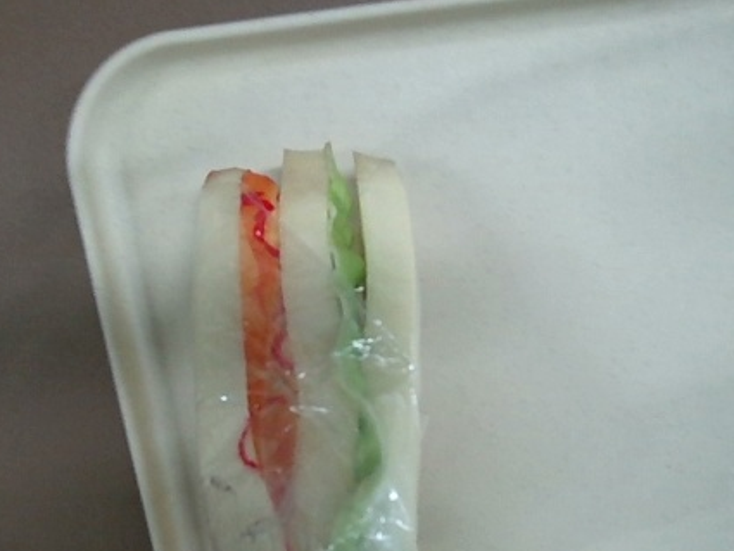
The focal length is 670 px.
### What's the distance to the sandwich from the camera position, in cm? Write "none" for anything that's not in the picture.
~11.9 centimeters

### Estimate the camera's range to the spot at 142,66. Measure in cm.
~19.2 centimeters

